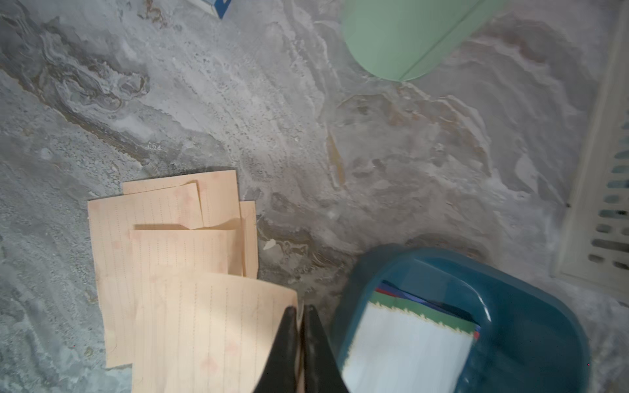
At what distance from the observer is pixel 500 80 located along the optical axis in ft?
0.683

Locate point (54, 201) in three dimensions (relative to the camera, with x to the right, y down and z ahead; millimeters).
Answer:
(-226, 6, 200)

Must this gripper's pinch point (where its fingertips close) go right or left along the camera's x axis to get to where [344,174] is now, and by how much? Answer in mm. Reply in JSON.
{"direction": "right", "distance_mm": 39}

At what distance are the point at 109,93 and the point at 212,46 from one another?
102 mm

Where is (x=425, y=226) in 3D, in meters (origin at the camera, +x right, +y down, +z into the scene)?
(0.117, 0.029, 0.207)

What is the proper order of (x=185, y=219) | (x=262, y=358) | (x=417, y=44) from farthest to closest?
(x=185, y=219), (x=417, y=44), (x=262, y=358)

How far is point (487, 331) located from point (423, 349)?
63mm

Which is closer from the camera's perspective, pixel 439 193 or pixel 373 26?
pixel 373 26

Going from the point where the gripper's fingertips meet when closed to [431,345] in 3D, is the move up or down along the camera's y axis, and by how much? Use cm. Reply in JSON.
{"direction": "down", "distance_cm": 8.2}

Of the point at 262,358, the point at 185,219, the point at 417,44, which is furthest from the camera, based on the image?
the point at 185,219

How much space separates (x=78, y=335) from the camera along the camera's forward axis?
7.91 inches

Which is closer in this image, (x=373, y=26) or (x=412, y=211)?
(x=373, y=26)

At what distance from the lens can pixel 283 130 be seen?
0.668 feet

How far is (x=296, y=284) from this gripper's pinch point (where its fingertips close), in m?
0.113

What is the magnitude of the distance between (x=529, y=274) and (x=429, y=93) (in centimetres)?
18.7

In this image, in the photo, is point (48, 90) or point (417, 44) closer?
point (417, 44)

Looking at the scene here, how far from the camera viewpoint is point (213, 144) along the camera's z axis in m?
0.202

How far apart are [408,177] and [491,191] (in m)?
0.081

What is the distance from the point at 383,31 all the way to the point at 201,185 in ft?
0.622

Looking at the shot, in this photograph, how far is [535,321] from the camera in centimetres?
18.6

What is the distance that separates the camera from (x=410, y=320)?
0.205m

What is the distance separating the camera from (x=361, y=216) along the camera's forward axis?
0.206 meters

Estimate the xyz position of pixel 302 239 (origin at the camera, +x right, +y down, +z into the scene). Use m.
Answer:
(0.001, 0.040, 0.204)

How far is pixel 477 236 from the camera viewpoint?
208mm

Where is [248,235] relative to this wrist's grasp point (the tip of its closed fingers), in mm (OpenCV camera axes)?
(-50, -15, 105)

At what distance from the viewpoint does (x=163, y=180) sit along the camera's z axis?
0.198 metres

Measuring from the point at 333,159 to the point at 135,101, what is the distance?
0.619ft
